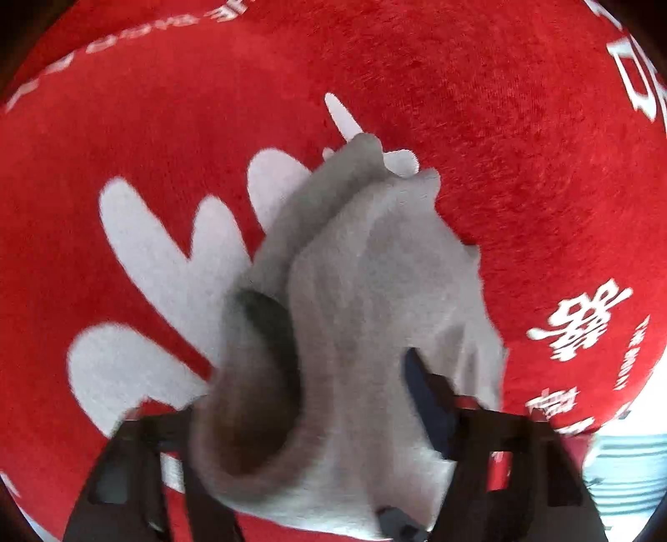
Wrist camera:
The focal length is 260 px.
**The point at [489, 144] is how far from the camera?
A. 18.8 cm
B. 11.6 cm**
A. 18.8 cm

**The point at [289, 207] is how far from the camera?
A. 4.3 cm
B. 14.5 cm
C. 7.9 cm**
B. 14.5 cm

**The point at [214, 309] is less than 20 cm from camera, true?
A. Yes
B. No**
A. Yes

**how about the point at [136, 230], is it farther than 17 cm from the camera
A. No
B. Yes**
A. No

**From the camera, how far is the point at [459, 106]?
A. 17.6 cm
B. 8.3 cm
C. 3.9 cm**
A. 17.6 cm

